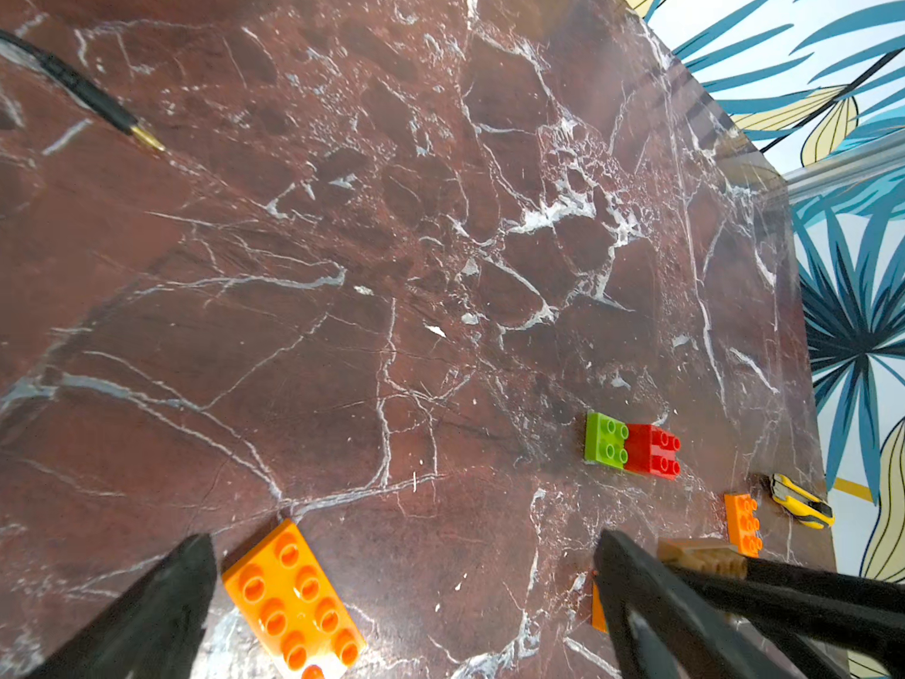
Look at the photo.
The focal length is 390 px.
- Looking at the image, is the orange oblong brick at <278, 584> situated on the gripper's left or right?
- That's left.
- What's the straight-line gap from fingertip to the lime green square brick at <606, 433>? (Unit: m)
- About 0.236 metres straight-line.
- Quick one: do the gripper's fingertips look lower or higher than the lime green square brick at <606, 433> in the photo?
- In the photo, the gripper's fingertips appear lower than the lime green square brick at <606, 433>.
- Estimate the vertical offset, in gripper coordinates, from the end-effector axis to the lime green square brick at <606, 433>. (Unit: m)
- For the arm to point straight at the lime green square brick at <606, 433>, its up/down shift in the tool frame is 0.103 metres down.
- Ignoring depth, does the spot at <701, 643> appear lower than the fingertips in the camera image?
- Yes.
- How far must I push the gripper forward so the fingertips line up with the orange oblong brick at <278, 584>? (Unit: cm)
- The orange oblong brick at <278, 584> is 3.6 centimetres ahead.
